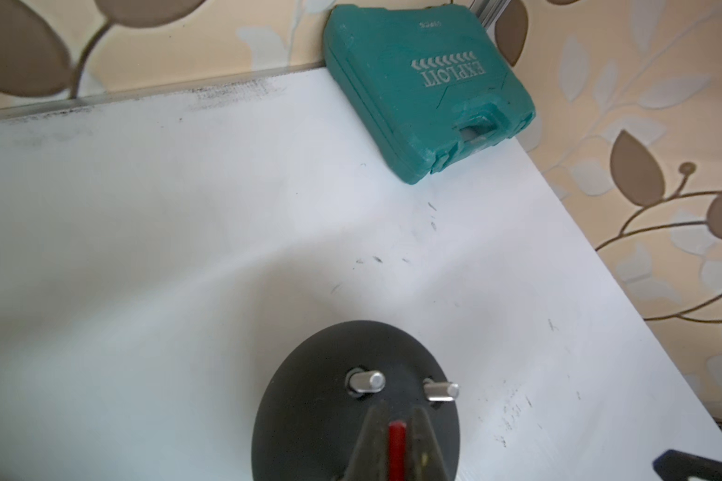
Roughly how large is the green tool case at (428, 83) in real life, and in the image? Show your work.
Physical size ~ 18.9 cm
Edges: (382, 8), (472, 152)
Size in the image = sqrt((472 - 382)**2 + (152 - 8)**2) = 170 px
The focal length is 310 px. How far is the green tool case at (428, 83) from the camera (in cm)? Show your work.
Depth = focal length * physical size / size in the image = 310 * 18.9 / 170 = 34.5 cm
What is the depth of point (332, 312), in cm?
26.8
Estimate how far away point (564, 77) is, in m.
0.48
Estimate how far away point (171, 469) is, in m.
0.19
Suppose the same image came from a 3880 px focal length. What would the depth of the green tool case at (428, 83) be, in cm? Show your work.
Depth = focal length * physical size / size in the image = 3880 * 18.9 / 170 = 431.4 cm
